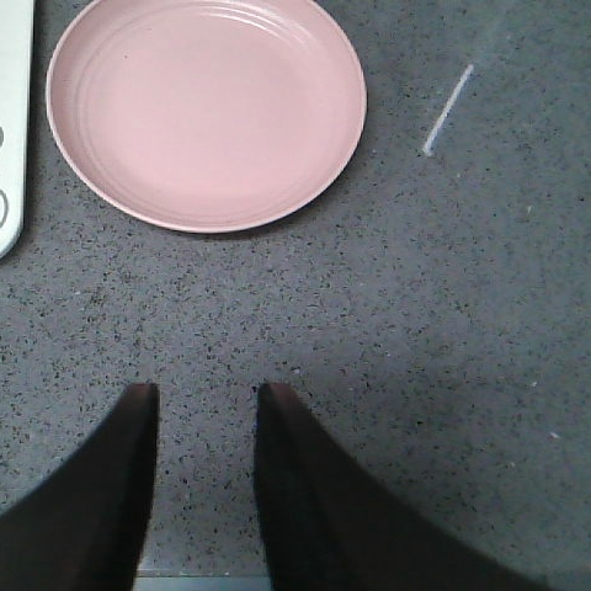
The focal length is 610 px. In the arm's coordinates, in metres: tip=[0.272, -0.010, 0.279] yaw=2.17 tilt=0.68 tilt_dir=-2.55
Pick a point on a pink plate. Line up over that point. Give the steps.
Pink plate: at (208, 116)
Where the gripper would land: (199, 456)
Offset right in the image ≈ 0.003 m
Offset up in the image ≈ 0.212 m
Image right, in the arm's axes = (cos(yaw), sin(yaw)) = (cos(2.17), sin(2.17)) = (-0.564, 0.826)
Image up, in the arm's axes = (-sin(yaw), cos(yaw)) = (-0.826, -0.564)
Move = offset right × image right + offset up × image up = 0.003 × (-0.564, 0.826) + 0.212 × (-0.826, -0.564) = (-0.177, -0.117) m
Target = tip + move = (0.272, -0.010) + (-0.177, -0.117) = (0.095, -0.127) m
Length of the move = √((-0.177)² + (-0.117)²) = 0.212 m
Lined up already (within 0.02 m)? 0.212 ≥ 0.02, so no
